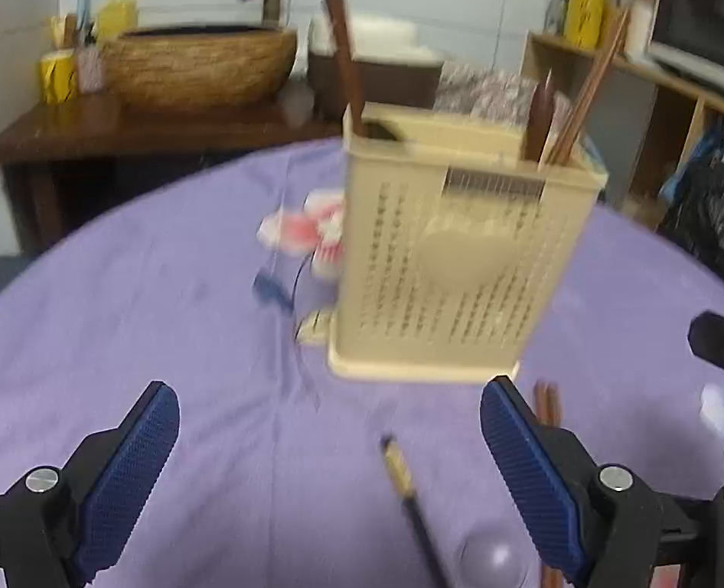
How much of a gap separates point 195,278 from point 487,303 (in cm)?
22.5

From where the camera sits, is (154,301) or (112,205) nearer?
(154,301)

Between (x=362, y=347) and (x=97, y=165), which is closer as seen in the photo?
(x=362, y=347)

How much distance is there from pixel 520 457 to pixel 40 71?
3.715 feet

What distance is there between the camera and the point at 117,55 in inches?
25.13

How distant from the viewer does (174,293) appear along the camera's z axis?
34.0cm

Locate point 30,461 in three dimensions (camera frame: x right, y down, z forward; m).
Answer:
(-0.183, 0.099, 0.204)

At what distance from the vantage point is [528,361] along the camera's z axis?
33.1cm

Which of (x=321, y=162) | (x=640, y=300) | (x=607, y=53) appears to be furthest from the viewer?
(x=321, y=162)

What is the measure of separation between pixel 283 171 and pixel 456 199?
1.086 ft

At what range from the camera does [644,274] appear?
0.450m

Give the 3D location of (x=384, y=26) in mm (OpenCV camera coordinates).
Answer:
(41, -412, 642)

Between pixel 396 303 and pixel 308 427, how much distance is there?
0.289ft

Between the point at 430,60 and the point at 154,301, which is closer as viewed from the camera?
the point at 154,301

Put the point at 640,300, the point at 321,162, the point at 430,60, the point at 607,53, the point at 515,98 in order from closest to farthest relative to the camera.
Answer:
1. the point at 607,53
2. the point at 640,300
3. the point at 321,162
4. the point at 430,60
5. the point at 515,98

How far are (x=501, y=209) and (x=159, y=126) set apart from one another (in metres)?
0.652

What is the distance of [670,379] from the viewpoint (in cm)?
32.5

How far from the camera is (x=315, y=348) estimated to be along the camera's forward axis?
316mm

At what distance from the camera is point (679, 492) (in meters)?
0.240

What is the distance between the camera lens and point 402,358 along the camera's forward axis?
0.299 meters

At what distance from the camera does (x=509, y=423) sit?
0.327 ft

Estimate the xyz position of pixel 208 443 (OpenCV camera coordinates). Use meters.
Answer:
(-0.084, 0.084, 0.243)

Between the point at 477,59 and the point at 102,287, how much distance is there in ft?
3.932
